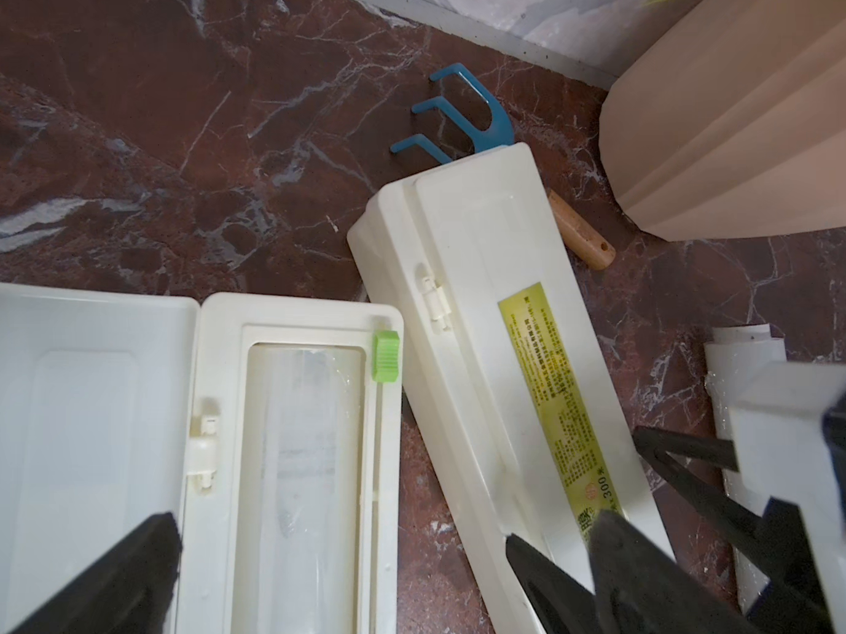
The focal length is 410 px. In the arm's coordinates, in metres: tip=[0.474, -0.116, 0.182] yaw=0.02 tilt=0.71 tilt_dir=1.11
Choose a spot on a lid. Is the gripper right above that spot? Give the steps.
Lid: at (70, 447)
Where the gripper would land: (301, 454)
Gap right in the picture: about -0.084 m
Gap up in the picture: about 0.011 m
Picture right, in the arm's axes = (cos(yaw), sin(yaw)) = (cos(0.02), sin(0.02)) = (1.000, 0.020)
Picture up, in the arm's axes = (-sin(yaw), cos(yaw)) = (-0.020, 1.000)
Move = gap right * picture right + gap up * picture up = -0.084 * (1.000, 0.020) + 0.011 * (-0.020, 1.000) = (-0.084, 0.009) m
Target = tip + move = (0.474, -0.116) + (-0.084, 0.009) = (0.390, -0.107) m
Length of the move = sqrt((-0.084)^2 + 0.009^2) = 0.084 m
Lined up (within 0.02 m)? 0.084 >= 0.02, so no
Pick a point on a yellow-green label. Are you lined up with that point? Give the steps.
Yellow-green label: at (524, 309)
Where the gripper would land: (301, 454)
Gap right in the picture: about 0.109 m
Gap up in the picture: about 0.063 m
Picture right, in the arm's axes = (cos(yaw), sin(yaw)) = (cos(0.02), sin(0.02)) = (1.000, 0.020)
Picture up, in the arm's axes = (-sin(yaw), cos(yaw)) = (-0.020, 1.000)
Move = gap right * picture right + gap up * picture up = 0.109 * (1.000, 0.020) + 0.063 * (-0.020, 1.000) = (0.108, 0.065) m
Target = tip + move = (0.474, -0.116) + (0.108, 0.065) = (0.582, -0.051) m
Length of the move = sqrt(0.108^2 + 0.065^2) = 0.126 m
Lined up (within 0.02 m)? 0.126 >= 0.02, so no
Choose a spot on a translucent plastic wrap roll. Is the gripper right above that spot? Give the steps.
Translucent plastic wrap roll: at (741, 347)
Where the gripper would land: (301, 454)
Gap right in the picture: about 0.382 m
Gap up in the picture: about 0.049 m
Picture right, in the arm's axes = (cos(yaw), sin(yaw)) = (cos(0.02), sin(0.02)) = (1.000, 0.020)
Picture up, in the arm's axes = (-sin(yaw), cos(yaw)) = (-0.020, 1.000)
Move = gap right * picture right + gap up * picture up = 0.382 * (1.000, 0.020) + 0.049 * (-0.020, 1.000) = (0.381, 0.057) m
Target = tip + move = (0.474, -0.116) + (0.381, 0.057) = (0.855, -0.059) m
Length of the move = sqrt(0.381^2 + 0.057^2) = 0.385 m
Lined up (within 0.02 m)? 0.385 >= 0.02, so no
